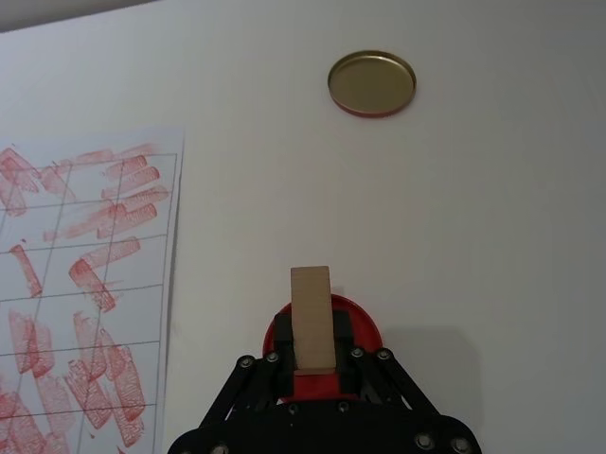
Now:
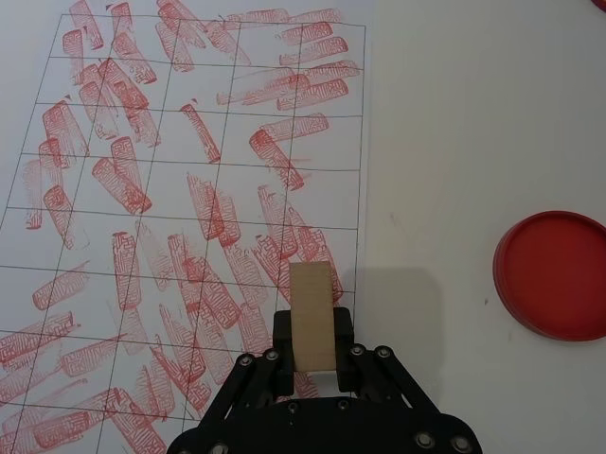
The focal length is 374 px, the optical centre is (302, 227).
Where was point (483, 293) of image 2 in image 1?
hidden
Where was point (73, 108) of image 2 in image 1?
out of view
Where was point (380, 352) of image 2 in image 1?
on the gripper
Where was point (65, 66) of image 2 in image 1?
out of view
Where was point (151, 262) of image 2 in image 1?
out of view
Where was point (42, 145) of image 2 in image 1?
out of view
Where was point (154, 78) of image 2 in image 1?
out of view
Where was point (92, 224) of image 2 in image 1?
out of view
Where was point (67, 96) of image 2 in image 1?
out of view
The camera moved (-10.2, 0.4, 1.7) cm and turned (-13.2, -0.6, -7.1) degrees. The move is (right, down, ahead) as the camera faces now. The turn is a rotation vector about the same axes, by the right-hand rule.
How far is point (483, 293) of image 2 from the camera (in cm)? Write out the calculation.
Same point in image 1: hidden, so can't triangulate
Depth: about 17.9 cm
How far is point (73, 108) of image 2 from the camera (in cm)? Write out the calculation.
Same point in image 1: out of view, so can't triangulate
Depth: about 19.7 cm
